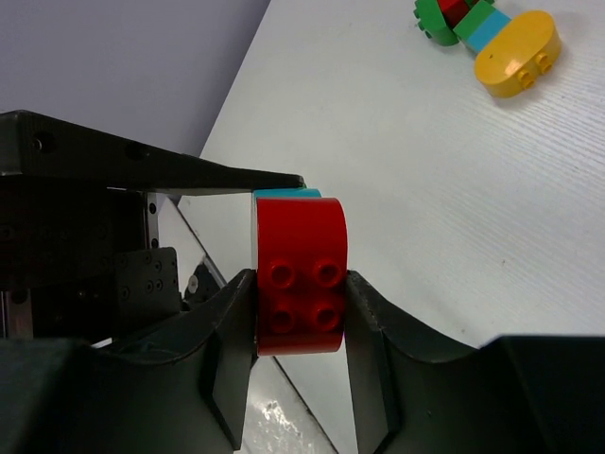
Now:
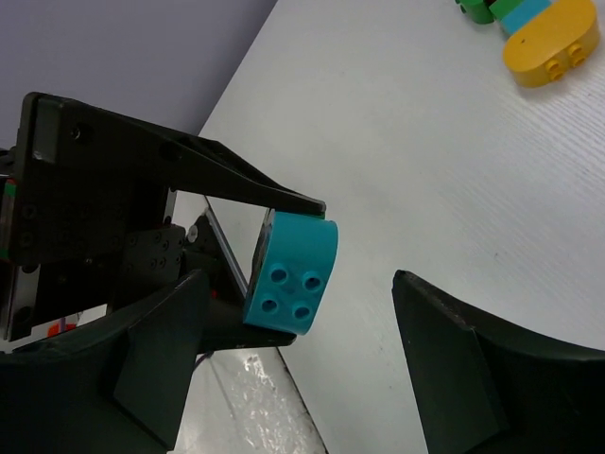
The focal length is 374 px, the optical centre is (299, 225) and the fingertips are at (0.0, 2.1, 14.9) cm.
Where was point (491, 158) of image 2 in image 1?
[480, 168]
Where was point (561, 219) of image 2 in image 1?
[560, 218]
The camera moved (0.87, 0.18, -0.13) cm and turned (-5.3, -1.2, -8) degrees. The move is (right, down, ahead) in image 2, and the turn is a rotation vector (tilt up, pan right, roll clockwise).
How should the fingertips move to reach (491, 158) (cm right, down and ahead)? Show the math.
Same point in image 1: (480, 168)
Lens distortion: small, but the shift is too small to rely on once the turn is undone
Depth ~ 32.1 cm
Right of the camera ~ 16.7 cm
Down from the camera ~ -5.8 cm
Offset = (right, down, depth) - fingertips = (16.7, -5.8, 32.1) - (0.0, 2.1, 14.9) = (16.7, -7.9, 17.2) cm
Would the fingertips close on that exact spot? no
